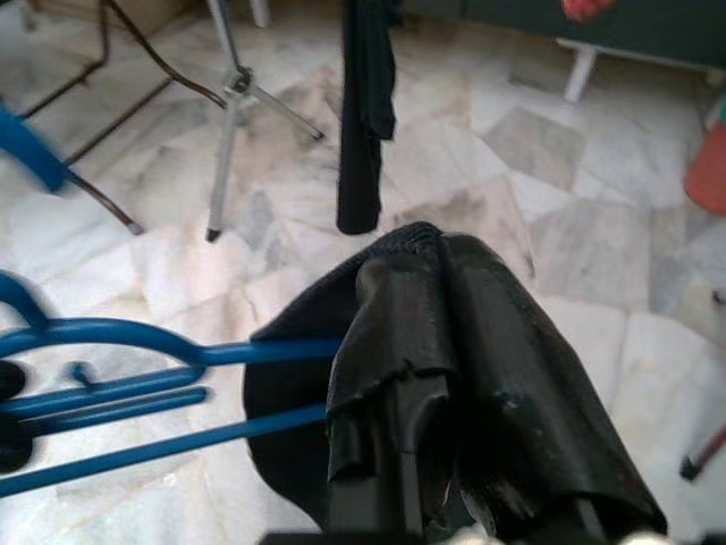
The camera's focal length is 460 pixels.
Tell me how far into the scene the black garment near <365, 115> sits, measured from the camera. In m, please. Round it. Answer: ~0.65 m
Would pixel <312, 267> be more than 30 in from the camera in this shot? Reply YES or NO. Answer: YES
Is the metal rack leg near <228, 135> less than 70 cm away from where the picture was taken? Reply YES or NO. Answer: NO
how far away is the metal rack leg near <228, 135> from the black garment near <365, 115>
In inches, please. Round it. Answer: ~18 in
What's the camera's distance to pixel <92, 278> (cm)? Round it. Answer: ~105 cm
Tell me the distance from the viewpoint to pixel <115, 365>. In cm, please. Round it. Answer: ~93 cm
